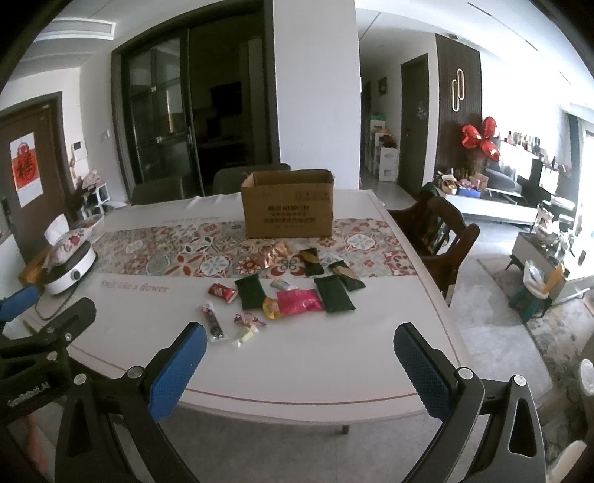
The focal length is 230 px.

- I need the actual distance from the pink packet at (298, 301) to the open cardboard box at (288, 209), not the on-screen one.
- That's roughly 263 millimetres.
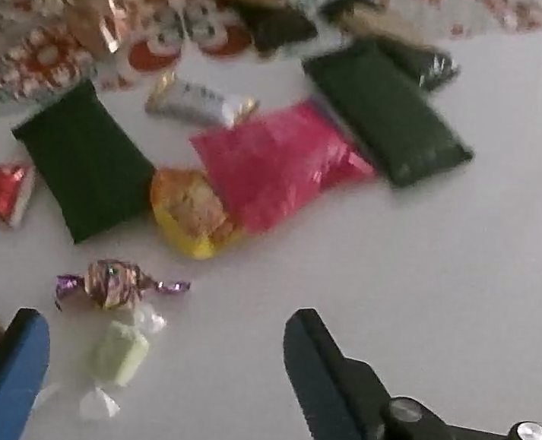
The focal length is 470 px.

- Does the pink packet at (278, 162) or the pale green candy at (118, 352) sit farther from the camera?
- My answer is the pink packet.
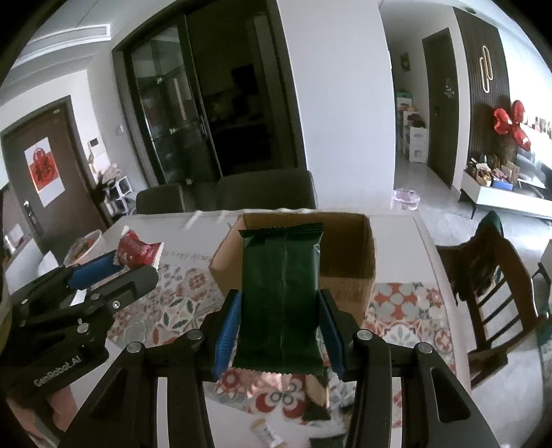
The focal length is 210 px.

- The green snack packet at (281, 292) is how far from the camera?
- About 114 millimetres.
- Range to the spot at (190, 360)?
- 60 millimetres from the camera.
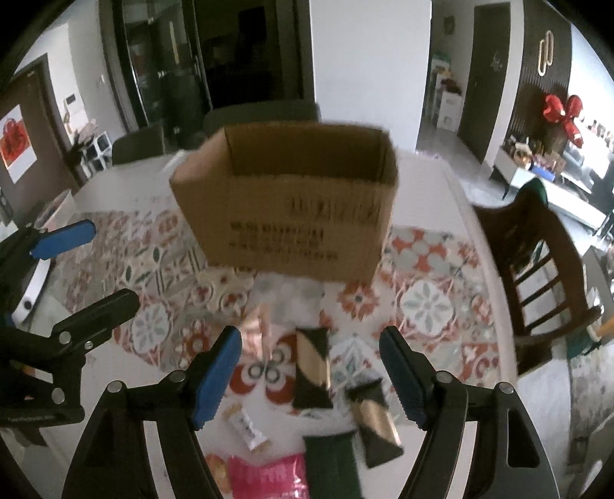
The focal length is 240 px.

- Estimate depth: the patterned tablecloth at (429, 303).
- Depth: 271 millimetres.
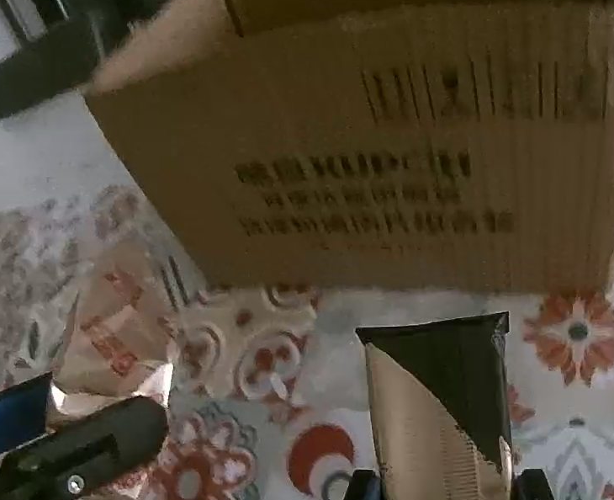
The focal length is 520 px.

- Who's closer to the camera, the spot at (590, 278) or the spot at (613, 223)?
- The spot at (613, 223) is closer to the camera.
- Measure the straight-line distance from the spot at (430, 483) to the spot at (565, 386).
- Somewhere around 137 millimetres.
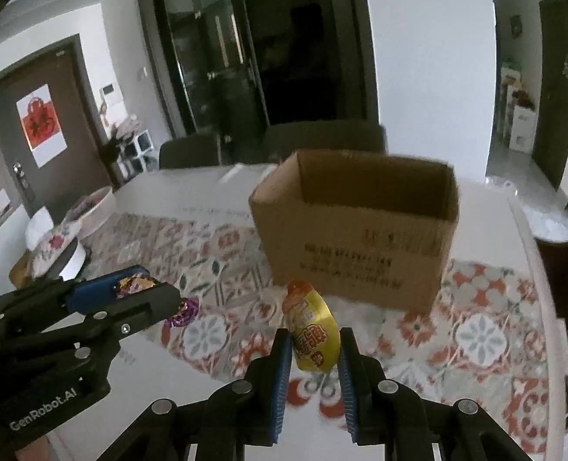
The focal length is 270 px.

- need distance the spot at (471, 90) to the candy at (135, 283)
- Just about 1410 millimetres.
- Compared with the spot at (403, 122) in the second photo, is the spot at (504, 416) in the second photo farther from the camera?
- no
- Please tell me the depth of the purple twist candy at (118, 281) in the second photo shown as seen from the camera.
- The depth is 180 millimetres.
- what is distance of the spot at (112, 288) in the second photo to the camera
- Approximately 180 millimetres.
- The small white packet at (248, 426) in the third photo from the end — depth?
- It's about 189 millimetres away.
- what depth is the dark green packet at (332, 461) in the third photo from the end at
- I'd say 164 millimetres.
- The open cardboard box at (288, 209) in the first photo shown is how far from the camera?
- Depth: 562 millimetres.
